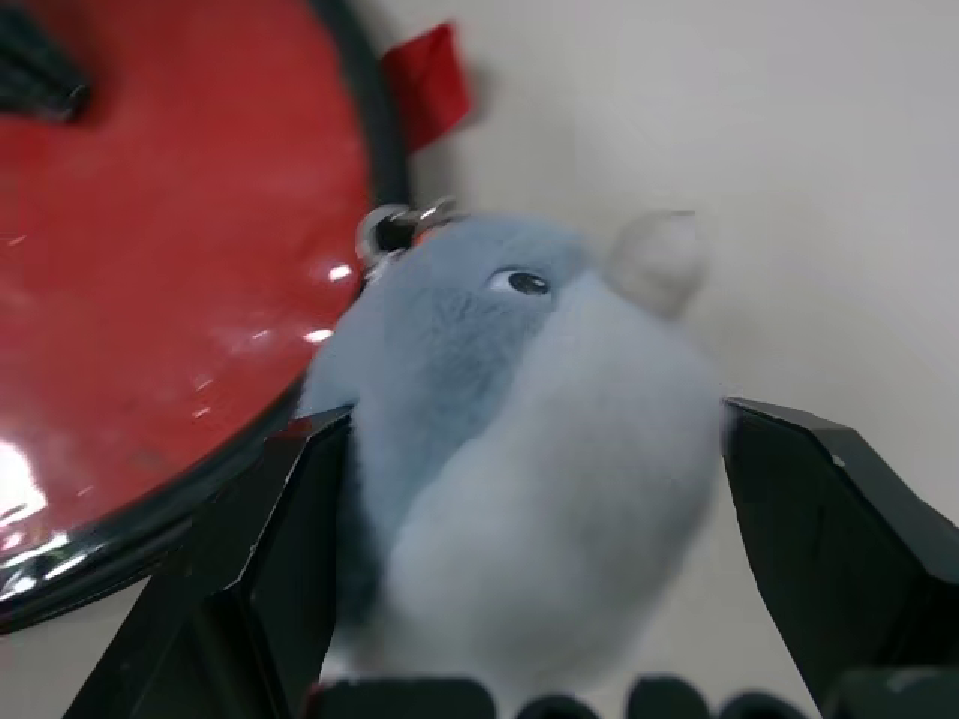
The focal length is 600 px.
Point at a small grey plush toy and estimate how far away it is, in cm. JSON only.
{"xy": [537, 415], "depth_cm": 8.3}
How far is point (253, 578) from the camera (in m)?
0.060
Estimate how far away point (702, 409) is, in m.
0.093
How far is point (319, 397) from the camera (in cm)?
9.4
